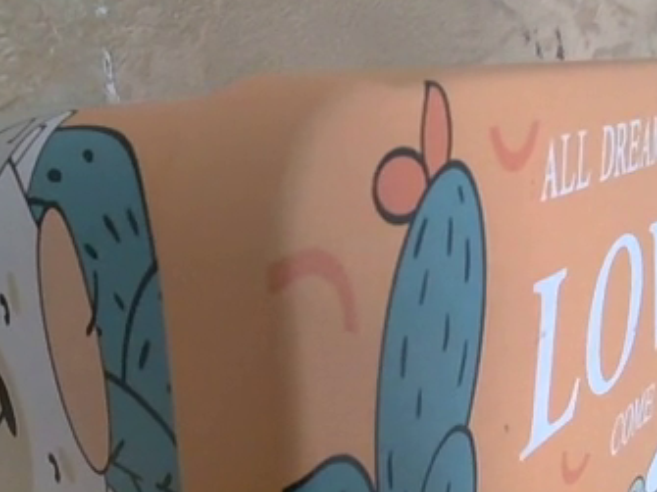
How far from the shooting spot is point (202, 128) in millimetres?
63

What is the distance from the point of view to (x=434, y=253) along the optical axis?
7.2 cm

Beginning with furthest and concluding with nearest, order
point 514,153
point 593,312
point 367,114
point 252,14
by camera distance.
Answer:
point 252,14, point 593,312, point 514,153, point 367,114

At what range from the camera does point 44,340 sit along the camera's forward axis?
0.083m

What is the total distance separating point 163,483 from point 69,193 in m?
0.030

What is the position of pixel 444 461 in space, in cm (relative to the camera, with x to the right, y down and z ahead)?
(1.2, 2.2, 7.8)

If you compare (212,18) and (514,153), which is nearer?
(514,153)

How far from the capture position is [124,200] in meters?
0.068

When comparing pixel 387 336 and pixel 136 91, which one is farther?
pixel 136 91

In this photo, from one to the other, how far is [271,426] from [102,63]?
87 millimetres

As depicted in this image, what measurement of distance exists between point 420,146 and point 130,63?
8.0 cm

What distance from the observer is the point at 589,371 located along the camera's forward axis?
0.361 ft

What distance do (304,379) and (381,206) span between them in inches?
0.62

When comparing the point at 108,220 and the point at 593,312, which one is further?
the point at 593,312

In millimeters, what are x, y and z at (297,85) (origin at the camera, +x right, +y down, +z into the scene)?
(-3, -13, 63)

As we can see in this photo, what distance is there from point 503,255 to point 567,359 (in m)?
0.028

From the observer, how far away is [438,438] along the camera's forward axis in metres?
0.077

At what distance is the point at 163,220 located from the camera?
0.065 m

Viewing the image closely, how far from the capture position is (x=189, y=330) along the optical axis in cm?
6.5

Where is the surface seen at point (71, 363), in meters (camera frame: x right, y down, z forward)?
(-0.028, 0.013, 0.080)

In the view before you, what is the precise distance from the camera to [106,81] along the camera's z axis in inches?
5.07

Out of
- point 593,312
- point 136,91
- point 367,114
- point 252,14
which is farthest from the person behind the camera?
point 252,14
